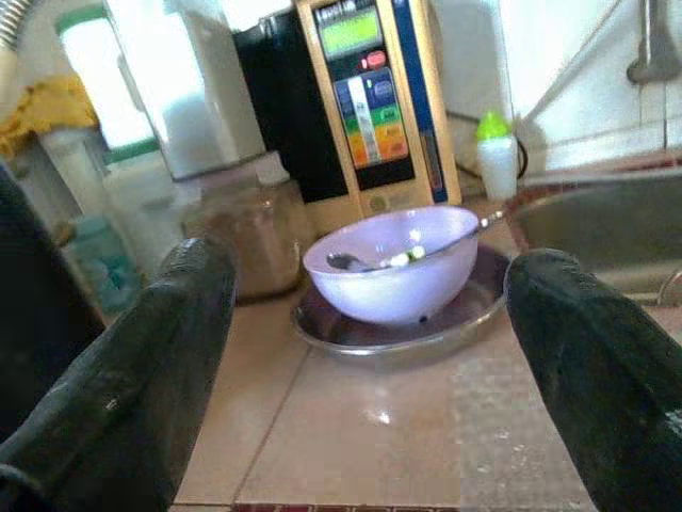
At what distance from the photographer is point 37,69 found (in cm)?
65.1

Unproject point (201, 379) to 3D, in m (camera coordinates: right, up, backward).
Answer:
(-0.026, -0.023, -0.079)

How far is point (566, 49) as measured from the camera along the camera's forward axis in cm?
58.2

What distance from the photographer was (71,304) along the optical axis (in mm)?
285

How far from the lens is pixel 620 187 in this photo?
54.6 centimetres

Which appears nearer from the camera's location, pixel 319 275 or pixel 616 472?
pixel 616 472

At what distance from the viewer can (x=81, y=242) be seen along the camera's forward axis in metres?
0.54

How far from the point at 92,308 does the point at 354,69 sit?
0.37 meters

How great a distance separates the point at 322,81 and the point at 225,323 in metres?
0.46

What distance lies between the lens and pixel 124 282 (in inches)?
22.39

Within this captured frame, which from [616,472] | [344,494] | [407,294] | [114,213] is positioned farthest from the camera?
[114,213]

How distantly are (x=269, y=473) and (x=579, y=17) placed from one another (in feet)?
2.13

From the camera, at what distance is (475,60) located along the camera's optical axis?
610 mm

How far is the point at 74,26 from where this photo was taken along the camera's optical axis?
525 millimetres

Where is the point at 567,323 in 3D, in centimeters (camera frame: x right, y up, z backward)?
(4.0, -1.2, -7.6)

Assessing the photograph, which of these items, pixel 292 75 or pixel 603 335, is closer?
pixel 603 335

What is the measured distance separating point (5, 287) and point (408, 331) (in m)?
0.26
